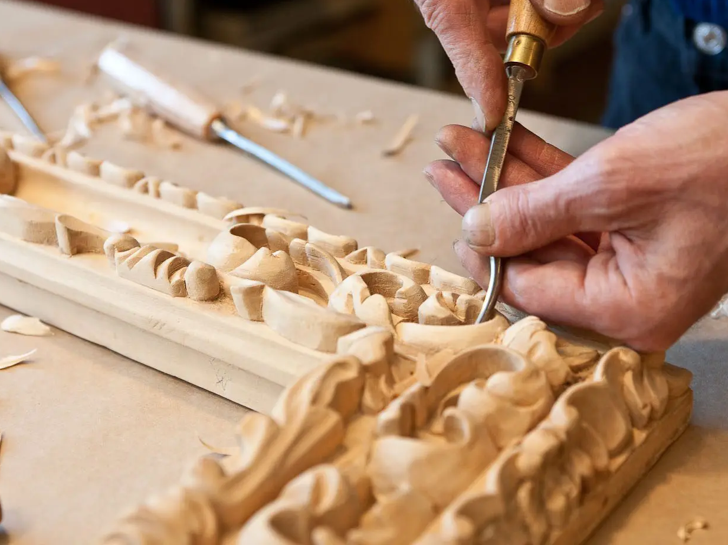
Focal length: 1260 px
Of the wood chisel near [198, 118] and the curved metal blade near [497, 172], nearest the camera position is the curved metal blade.
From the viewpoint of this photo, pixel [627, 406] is 23 in away.
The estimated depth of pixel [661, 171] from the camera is 22 in.
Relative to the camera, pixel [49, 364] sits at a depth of 26 in.
